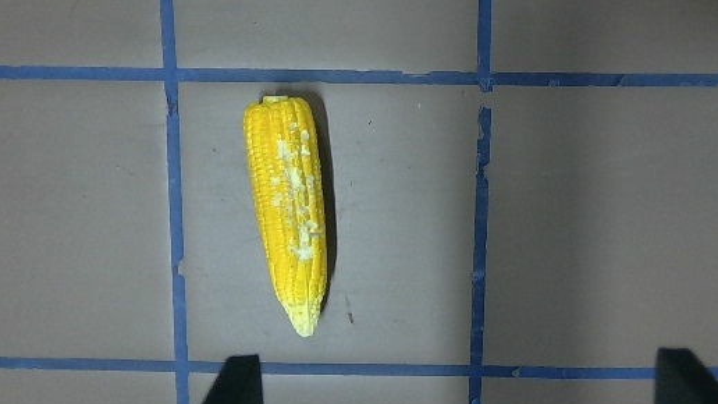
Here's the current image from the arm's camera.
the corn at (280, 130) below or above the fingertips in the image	above
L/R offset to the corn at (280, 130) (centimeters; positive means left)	+10.1
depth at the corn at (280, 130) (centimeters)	46.4
